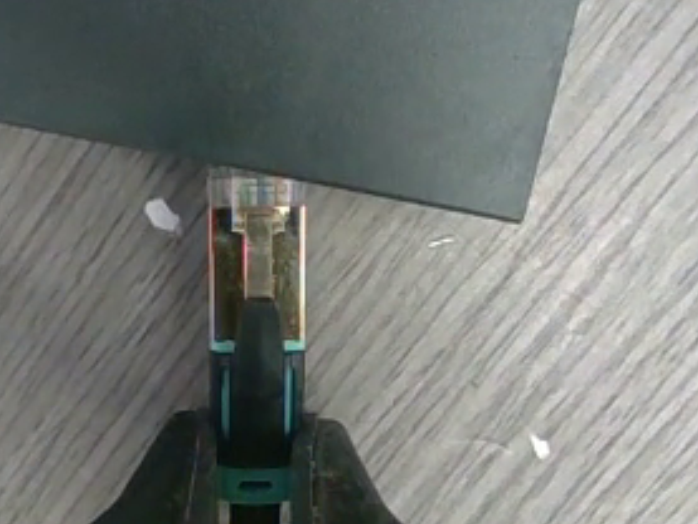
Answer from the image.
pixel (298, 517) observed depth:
4.2 inches
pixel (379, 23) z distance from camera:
5.0 inches
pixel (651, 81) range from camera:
5.8 inches
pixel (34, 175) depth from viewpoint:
5.7 inches
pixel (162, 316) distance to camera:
5.9 inches
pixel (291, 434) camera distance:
5.3 inches
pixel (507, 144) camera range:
5.2 inches
